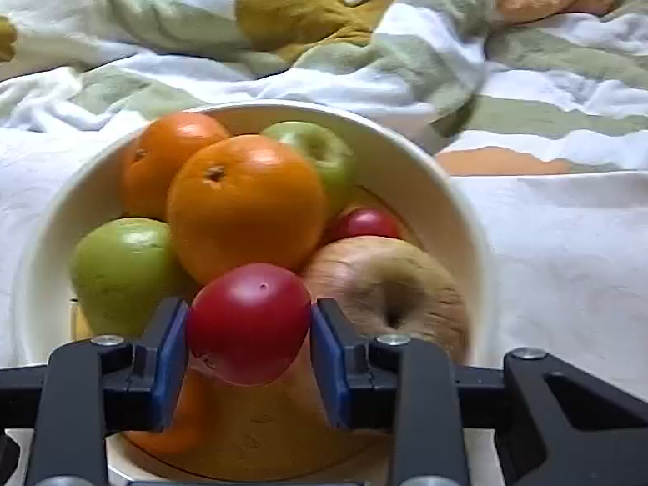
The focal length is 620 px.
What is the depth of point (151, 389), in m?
0.093
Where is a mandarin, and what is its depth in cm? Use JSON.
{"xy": [248, 200], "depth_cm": 20.2}
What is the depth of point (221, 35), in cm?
67.3
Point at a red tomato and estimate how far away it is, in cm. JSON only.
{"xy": [248, 321], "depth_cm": 12.8}
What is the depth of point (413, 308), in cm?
19.7
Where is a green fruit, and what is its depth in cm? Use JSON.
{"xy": [123, 268], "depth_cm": 22.4}
